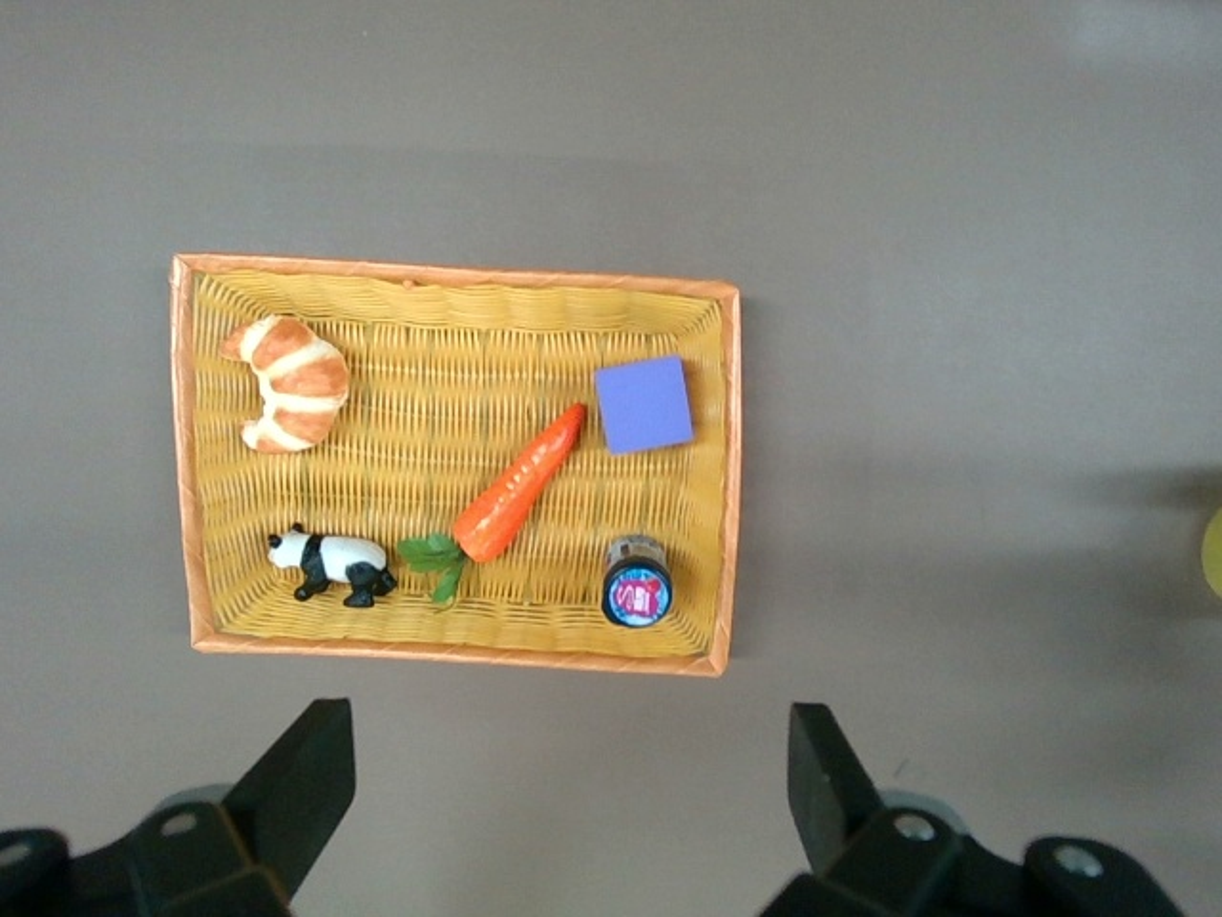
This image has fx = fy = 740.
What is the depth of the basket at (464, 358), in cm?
52.1
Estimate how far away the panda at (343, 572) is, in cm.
54.6
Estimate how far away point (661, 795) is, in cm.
62.2
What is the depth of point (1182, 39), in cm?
55.7
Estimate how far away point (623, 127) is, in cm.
55.8
